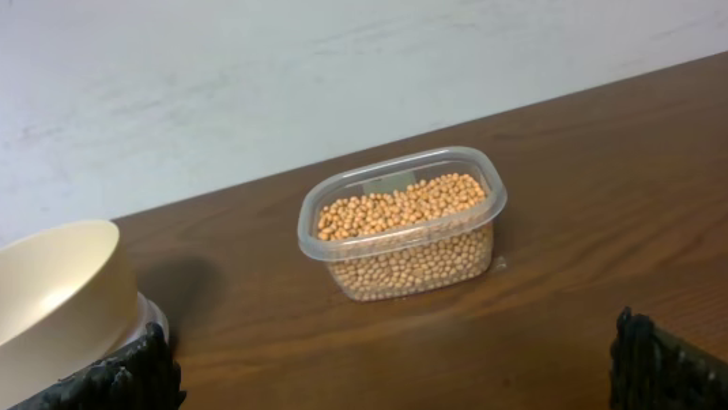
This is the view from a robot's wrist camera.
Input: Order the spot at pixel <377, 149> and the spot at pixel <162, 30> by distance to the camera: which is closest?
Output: The spot at pixel <162, 30> is nearer.
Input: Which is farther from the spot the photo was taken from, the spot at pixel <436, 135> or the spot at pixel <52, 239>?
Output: It would be the spot at pixel <436, 135>.
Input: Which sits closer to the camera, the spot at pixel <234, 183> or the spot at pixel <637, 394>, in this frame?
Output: It looks like the spot at pixel <637, 394> is nearer.
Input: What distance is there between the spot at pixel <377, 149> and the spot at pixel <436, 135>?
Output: Somewhere around 8.2 cm.
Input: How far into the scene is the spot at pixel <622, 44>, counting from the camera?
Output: 56.6 cm from the camera.
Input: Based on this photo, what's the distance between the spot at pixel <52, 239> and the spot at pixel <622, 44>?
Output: Roughly 68.2 cm in a straight line.
